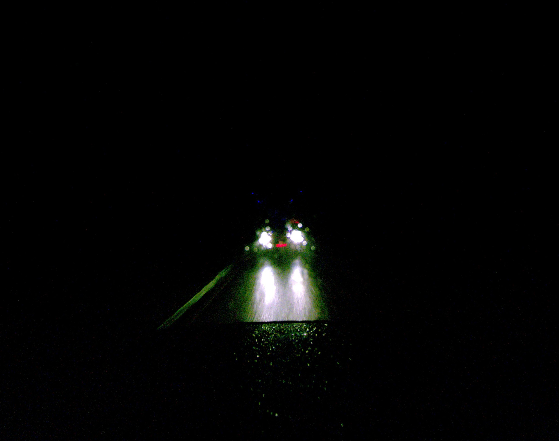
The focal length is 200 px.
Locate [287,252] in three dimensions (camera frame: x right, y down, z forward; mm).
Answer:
(340, 1436, 9476)

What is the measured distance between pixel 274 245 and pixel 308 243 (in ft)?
17.5

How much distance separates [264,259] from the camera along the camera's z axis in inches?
352

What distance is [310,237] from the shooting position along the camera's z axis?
19.4 metres

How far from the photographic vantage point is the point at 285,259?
872 cm

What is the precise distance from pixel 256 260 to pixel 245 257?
3.02 ft

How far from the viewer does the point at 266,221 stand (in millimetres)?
78979

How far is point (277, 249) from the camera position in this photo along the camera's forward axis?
915 cm

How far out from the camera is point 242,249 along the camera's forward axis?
11.8 m

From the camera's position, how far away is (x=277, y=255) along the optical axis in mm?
9843

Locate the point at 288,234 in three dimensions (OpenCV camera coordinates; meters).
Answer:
(0.44, 0.63, 10.54)

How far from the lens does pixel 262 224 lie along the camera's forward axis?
65.7 metres

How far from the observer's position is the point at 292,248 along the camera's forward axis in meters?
9.91

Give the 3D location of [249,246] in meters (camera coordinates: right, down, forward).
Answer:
(-2.04, 1.59, 13.08)
